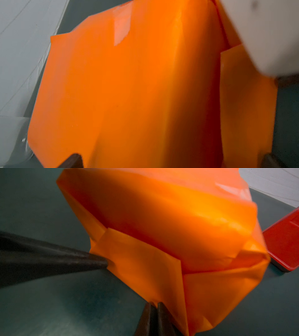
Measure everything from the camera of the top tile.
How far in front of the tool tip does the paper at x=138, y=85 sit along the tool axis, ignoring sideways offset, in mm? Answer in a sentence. Along where the gripper points, the separation between its tips and the paper at x=138, y=85 is 24 mm.
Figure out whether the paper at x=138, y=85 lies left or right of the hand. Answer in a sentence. The side of the gripper that the paper at x=138, y=85 is on is the left.
